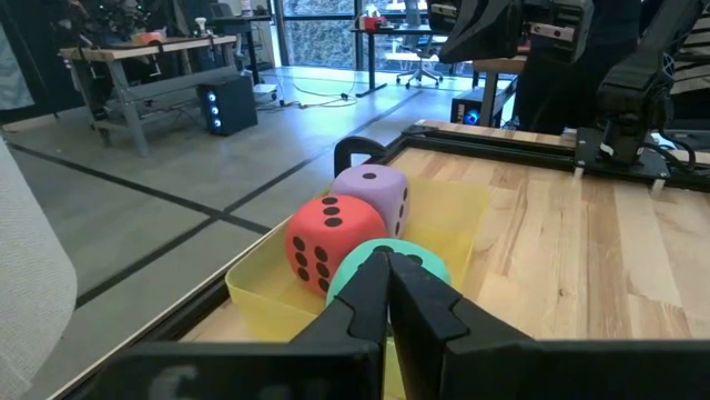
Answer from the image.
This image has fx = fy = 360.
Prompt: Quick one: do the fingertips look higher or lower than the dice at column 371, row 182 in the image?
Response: lower

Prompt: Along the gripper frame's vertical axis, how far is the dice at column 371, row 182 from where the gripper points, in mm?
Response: 63 down

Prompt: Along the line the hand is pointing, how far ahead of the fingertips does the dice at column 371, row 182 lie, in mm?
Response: 299

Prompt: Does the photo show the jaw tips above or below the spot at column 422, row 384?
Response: above

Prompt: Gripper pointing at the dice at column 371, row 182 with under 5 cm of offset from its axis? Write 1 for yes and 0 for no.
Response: 0

